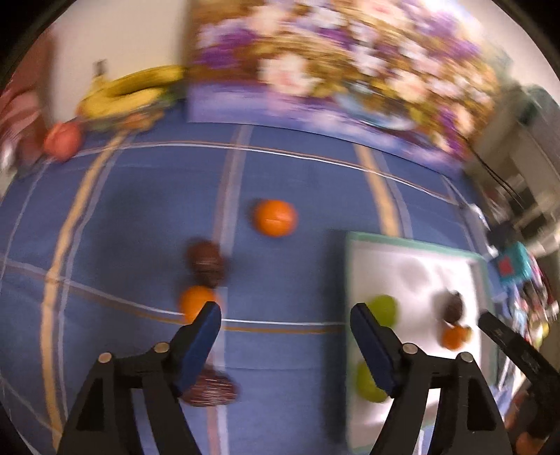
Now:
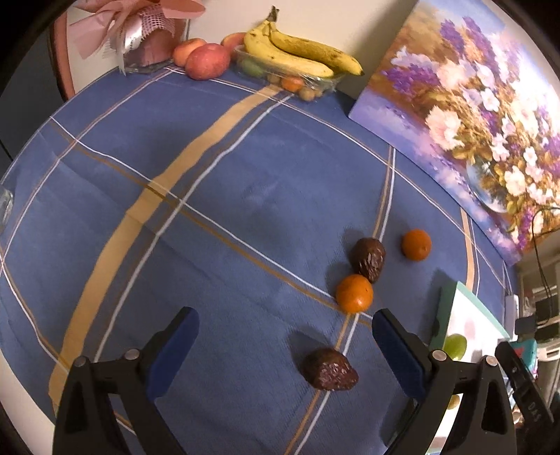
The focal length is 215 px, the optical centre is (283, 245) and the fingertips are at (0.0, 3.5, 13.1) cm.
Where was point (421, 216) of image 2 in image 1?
[282, 181]
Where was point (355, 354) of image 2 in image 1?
[233, 363]
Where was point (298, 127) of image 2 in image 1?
[136, 164]
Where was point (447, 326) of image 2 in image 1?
[353, 290]
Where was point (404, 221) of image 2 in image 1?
[257, 197]
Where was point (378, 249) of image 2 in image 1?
[205, 251]
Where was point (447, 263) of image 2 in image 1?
[341, 216]
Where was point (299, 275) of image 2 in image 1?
[153, 305]
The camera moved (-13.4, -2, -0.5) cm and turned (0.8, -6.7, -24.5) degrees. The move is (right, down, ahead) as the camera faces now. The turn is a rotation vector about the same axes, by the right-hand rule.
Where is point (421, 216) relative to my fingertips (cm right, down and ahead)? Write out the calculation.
Same point in image 1: (282, 181)
Lens distortion: too large to triangulate
Depth ≈ 26.5 cm
Right of the camera ≈ 20.1 cm
Down from the camera ≈ -4.3 cm
From the fingertips = (right, down, depth) - fingertips = (20.1, -4.3, 26.5) - (0.0, 3.5, 13.1) = (20.1, -7.8, 13.4) cm
Would closing now pinch that exact spot? no
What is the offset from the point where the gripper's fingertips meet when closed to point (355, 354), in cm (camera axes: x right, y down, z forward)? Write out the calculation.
Same point in image 1: (233, 363)
Lens distortion: too large to triangulate
Depth ≈ 17.8 cm
Right of the camera ≈ 6.9 cm
Down from the camera ≈ 10.3 cm
From the fingertips = (right, down, depth) - fingertips = (6.9, 10.3, 17.8) - (0.0, 3.5, 13.1) = (6.9, 6.8, 4.7) cm
Would closing now pinch that exact spot? no
